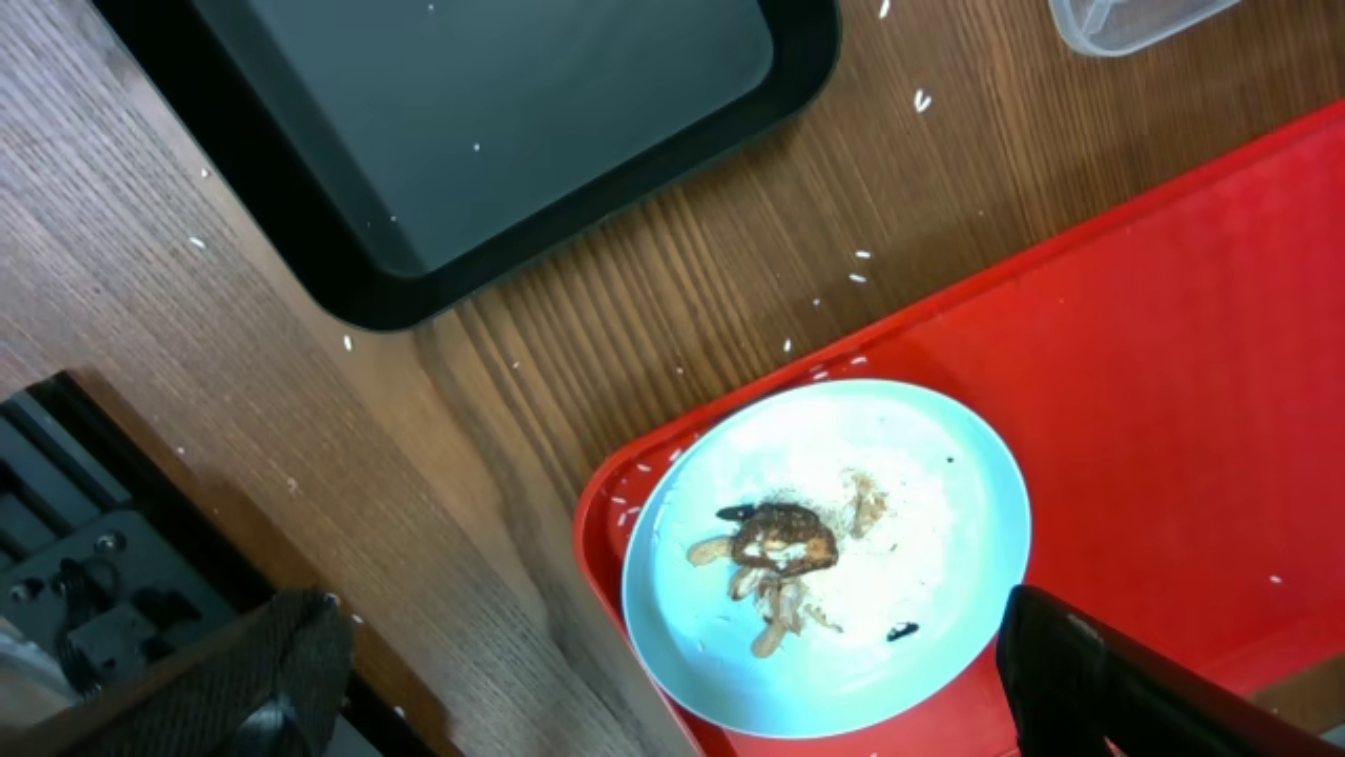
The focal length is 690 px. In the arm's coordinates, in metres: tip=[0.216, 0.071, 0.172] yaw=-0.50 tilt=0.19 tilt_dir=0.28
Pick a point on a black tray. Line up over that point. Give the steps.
Black tray: at (385, 272)
Spot straight below the gripper: (609, 315)
Offset right in the picture ≈ -0.081 m
Offset up in the picture ≈ 0.019 m
Picture right, in the arm's axes = (cos(yaw), sin(yaw)) = (cos(-0.50), sin(-0.50)) = (0.878, -0.479)
Picture up, in the arm's axes = (-sin(yaw), cos(yaw)) = (0.479, 0.878)
Move = offset right × picture right + offset up × picture up = -0.081 × (0.878, -0.479) + 0.019 × (0.479, 0.878) = (-0.062, 0.055) m
Goal = tip + move = (0.216, 0.071) + (-0.062, 0.055) = (0.154, 0.126) m
Length of the move = √((-0.062)² + 0.055²) = 0.083 m
Lined up to begin with (within 0.02 m)? 0.083 ≥ 0.02, so no
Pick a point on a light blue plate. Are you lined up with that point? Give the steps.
Light blue plate: at (814, 692)
Spot straight below the gripper: (609, 315)
Offset right in the picture ≈ 0.097 m
Offset up in the picture ≈ -0.190 m
Picture right, in the arm's axes = (cos(yaw), sin(yaw)) = (cos(-0.50), sin(-0.50)) = (0.878, -0.479)
Picture up, in the arm's axes = (-sin(yaw), cos(yaw)) = (0.479, 0.878)
Move = offset right × picture right + offset up × picture up = 0.097 × (0.878, -0.479) + (-0.190) × (0.479, 0.878) = (-0.006, -0.213) m
Goal = tip + move = (0.216, 0.071) + (-0.006, -0.213) = (0.210, -0.142) m
Length of the move = √((-0.006)² + (-0.213)²) = 0.213 m
Lined up (within 0.02 m)? 0.213 ≥ 0.02, so no
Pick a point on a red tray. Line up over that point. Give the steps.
Red tray: at (1137, 345)
Spot straight below the gripper: (609, 315)
Offset right in the picture ≈ 0.236 m
Offset up in the picture ≈ -0.018 m
Picture right, in the arm's axes = (cos(yaw), sin(yaw)) = (cos(-0.50), sin(-0.50)) = (0.878, -0.479)
Picture up, in the arm's axes = (-sin(yaw), cos(yaw)) = (0.479, 0.878)
Move = offset right × picture right + offset up × picture up = 0.236 × (0.878, -0.479) + (-0.018) × (0.479, 0.878) = (0.199, -0.129) m
Goal = tip + move = (0.216, 0.071) + (0.199, -0.129) = (0.415, -0.058) m
Length of the move = √(0.199² + (-0.129)²) = 0.237 m
Lined up to begin with (within 0.02 m)? 0.237 ≥ 0.02, so no
